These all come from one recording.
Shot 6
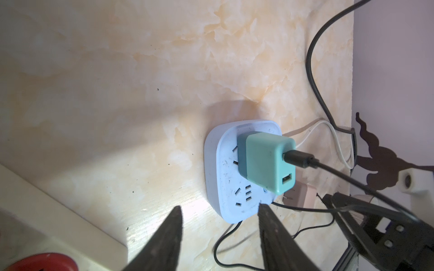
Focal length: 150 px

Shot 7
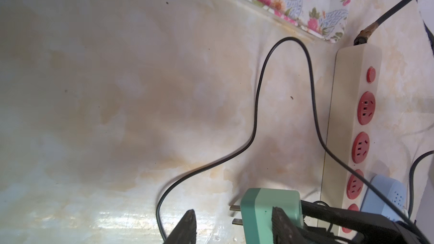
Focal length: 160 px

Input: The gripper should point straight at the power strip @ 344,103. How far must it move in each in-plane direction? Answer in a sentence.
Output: Relative to where the gripper currently aims, the power strip @ 344,103 lies 133 mm right and 29 mm up.
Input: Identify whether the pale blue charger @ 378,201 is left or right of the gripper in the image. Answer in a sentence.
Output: Relative to the end effector, the pale blue charger @ 378,201 falls on the right.
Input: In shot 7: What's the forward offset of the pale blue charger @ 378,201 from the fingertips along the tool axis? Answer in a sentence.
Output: Counting only the direction the gripper points, the pale blue charger @ 378,201 is ahead of the jaw tips by 133 mm.
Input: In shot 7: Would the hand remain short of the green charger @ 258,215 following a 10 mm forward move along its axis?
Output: Yes.
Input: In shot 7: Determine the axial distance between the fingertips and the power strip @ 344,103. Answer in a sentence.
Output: Counting only the direction the gripper points, the power strip @ 344,103 is ahead of the jaw tips by 120 mm.
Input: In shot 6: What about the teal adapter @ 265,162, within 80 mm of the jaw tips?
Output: Yes.
